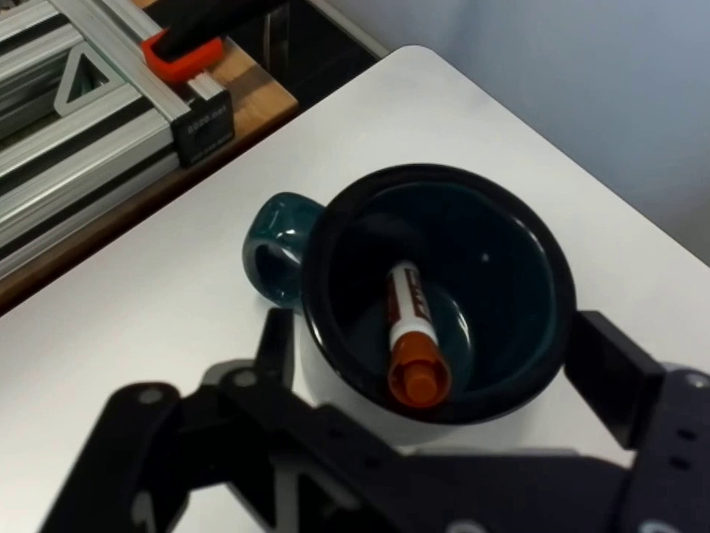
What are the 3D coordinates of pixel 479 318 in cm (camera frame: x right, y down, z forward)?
(6.0, 2.5, 26.4)

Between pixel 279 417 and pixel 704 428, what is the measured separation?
0.073m

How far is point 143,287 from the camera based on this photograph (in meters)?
0.280

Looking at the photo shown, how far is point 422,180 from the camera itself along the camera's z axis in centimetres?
22.2

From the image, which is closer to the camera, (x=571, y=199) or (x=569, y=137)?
(x=571, y=199)

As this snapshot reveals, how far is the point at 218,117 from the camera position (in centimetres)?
29.5

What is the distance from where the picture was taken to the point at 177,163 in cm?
30.1

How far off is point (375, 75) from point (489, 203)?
17.6 centimetres

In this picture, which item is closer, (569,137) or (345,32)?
(569,137)

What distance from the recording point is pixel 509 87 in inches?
42.48

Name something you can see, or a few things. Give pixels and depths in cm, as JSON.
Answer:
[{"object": "orange clamp", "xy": [185, 62], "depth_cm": 28.1}]

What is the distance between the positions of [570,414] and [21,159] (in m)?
0.297

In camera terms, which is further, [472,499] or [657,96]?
[657,96]

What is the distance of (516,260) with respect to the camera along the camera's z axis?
0.751 feet

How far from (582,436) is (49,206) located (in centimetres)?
28.3

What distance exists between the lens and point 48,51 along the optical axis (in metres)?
0.283

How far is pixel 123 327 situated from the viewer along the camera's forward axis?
27.0cm

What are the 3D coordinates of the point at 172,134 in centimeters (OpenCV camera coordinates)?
(-9.6, -7.0, 28.1)
